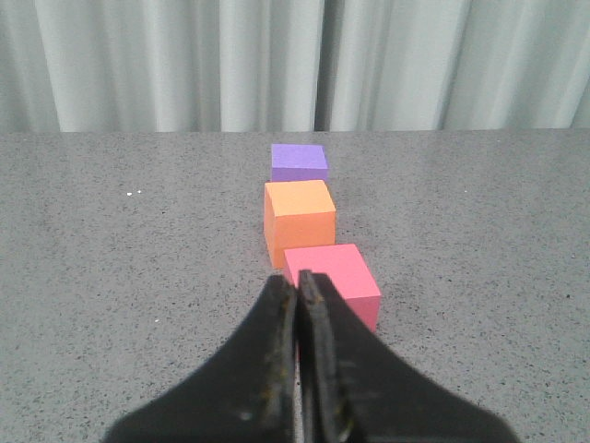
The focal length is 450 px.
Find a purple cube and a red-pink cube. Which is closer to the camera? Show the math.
Purple cube: pixel (296, 161), depth ≈ 49.4 cm
Red-pink cube: pixel (341, 262), depth ≈ 34.9 cm
Comparison: 34.9 < 49.4
Closer: red-pink cube
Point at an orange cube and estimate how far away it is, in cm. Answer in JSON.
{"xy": [300, 209], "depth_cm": 40.8}
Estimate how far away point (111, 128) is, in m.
0.70
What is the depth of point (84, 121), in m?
0.67
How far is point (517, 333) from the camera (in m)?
0.38
